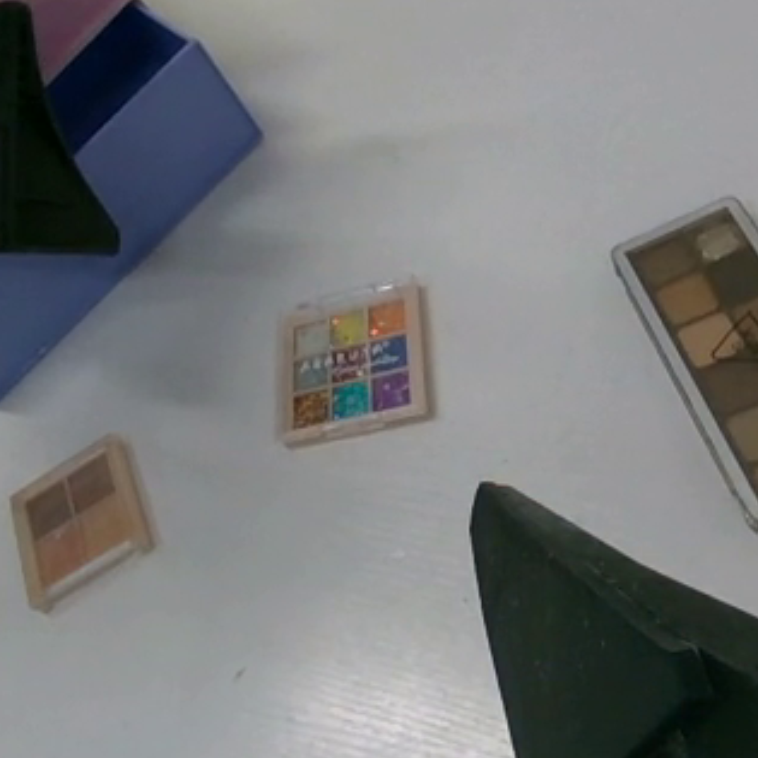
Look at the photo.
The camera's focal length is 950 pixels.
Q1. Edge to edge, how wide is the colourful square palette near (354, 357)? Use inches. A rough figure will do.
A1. 3 inches, roughly.

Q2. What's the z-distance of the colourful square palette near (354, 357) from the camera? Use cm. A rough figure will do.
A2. Looks like 44 centimetres.

